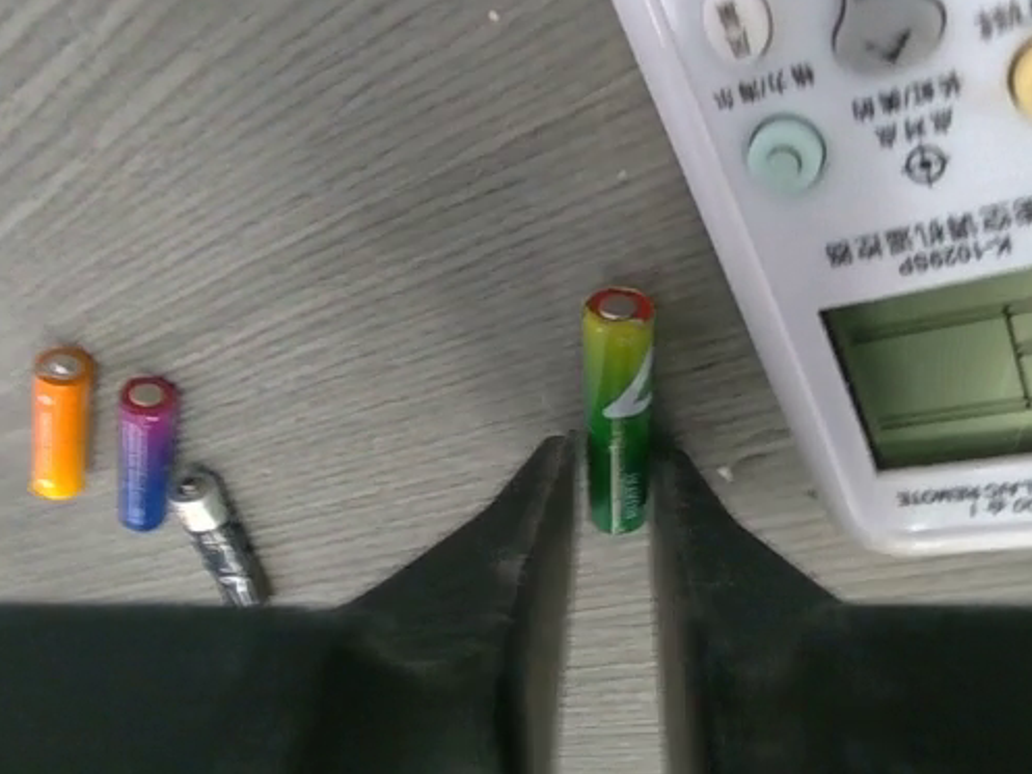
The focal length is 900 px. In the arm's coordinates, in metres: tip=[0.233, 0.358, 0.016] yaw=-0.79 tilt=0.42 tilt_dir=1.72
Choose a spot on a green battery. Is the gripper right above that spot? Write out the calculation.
Green battery: at (615, 312)
Spot straight below the gripper: (611, 467)
Offset right in the picture ≈ 0.001 m
Offset up in the picture ≈ 0.032 m
Picture right, in the arm's axes = (cos(yaw), sin(yaw)) = (cos(-0.79), sin(-0.79)) = (0.704, -0.710)
Picture up, in the arm's axes = (-sin(yaw), cos(yaw)) = (0.710, 0.704)
Move = offset right × picture right + offset up × picture up = 0.001 × (0.704, -0.710) + 0.032 × (0.710, 0.704) = (0.023, 0.022) m
Target = tip + move = (0.233, 0.358) + (0.023, 0.022) = (0.256, 0.380) m
Length of the move = √(0.023² + 0.022²) = 0.032 m
Lined up (within 0.02 m)? 0.032 ≥ 0.02, so no
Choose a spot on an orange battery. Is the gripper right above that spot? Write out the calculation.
Orange battery: at (65, 364)
Spot straight below the gripper: (611, 467)
Offset right in the picture ≈ -0.116 m
Offset up in the picture ≈ -0.005 m, after correcting for the viewing angle (in raw pixels, the point is above the landing spot)
Picture right, in the arm's axes = (cos(yaw), sin(yaw)) = (cos(-0.79), sin(-0.79)) = (0.704, -0.710)
Picture up, in the arm's axes = (-sin(yaw), cos(yaw)) = (0.710, 0.704)
Move = offset right × picture right + offset up × picture up = -0.116 × (0.704, -0.710) + (-0.005) × (0.710, 0.704) = (-0.085, 0.079) m
Target = tip + move = (0.233, 0.358) + (-0.085, 0.079) = (0.148, 0.437) m
Length of the move = √((-0.085)² + 0.079²) = 0.116 m
Lined up (within 0.02 m)? 0.116 ≥ 0.02, so no
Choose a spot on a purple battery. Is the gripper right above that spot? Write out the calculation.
Purple battery: at (150, 395)
Spot straight below the gripper: (611, 467)
Offset right in the picture ≈ -0.096 m
Offset up in the picture ≈ -0.008 m, after correcting for the viewing angle (in raw pixels, the point is above the landing spot)
Picture right, in the arm's axes = (cos(yaw), sin(yaw)) = (cos(-0.79), sin(-0.79)) = (0.704, -0.710)
Picture up, in the arm's axes = (-sin(yaw), cos(yaw)) = (0.710, 0.704)
Move = offset right × picture right + offset up × picture up = -0.096 × (0.704, -0.710) + (-0.008) × (0.710, 0.704) = (-0.073, 0.063) m
Target = tip + move = (0.233, 0.358) + (-0.073, 0.063) = (0.160, 0.421) m
Length of the move = √((-0.073)² + 0.063²) = 0.096 m
Lined up (within 0.02 m)? 0.096 ≥ 0.02, so no
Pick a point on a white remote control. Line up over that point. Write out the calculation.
White remote control: at (920, 42)
Spot straight below the gripper: (611, 467)
Offset right in the picture ≈ 0.036 m
Offset up in the picture ≈ 0.079 m
Picture right, in the arm's axes = (cos(yaw), sin(yaw)) = (cos(-0.79), sin(-0.79)) = (0.704, -0.710)
Picture up, in the arm's axes = (-sin(yaw), cos(yaw)) = (0.710, 0.704)
Move = offset right × picture right + offset up × picture up = 0.036 × (0.704, -0.710) + 0.079 × (0.710, 0.704) = (0.081, 0.030) m
Target = tip + move = (0.233, 0.358) + (0.081, 0.030) = (0.314, 0.388) m
Length of the move = √(0.081² + 0.030²) = 0.086 m
Lined up before moving (within 0.02 m)? 0.086 ≥ 0.02, so no
